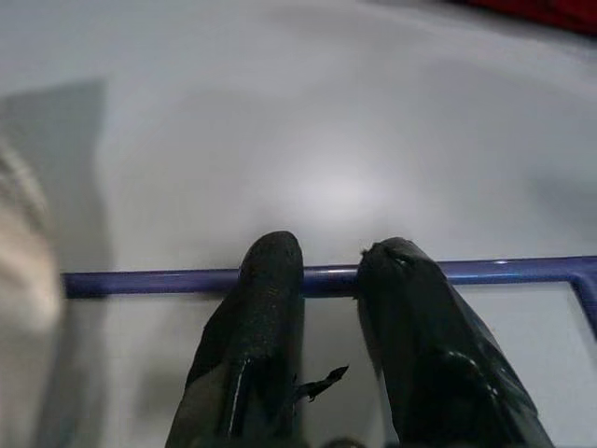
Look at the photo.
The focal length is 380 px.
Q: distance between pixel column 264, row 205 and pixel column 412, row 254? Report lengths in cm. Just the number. 6.3
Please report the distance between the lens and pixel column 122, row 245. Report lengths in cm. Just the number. 12.8
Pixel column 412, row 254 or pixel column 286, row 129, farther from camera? pixel column 286, row 129
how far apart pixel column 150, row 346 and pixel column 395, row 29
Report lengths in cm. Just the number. 18.6
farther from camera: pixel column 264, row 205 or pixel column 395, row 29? pixel column 395, row 29
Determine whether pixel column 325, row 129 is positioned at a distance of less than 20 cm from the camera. yes
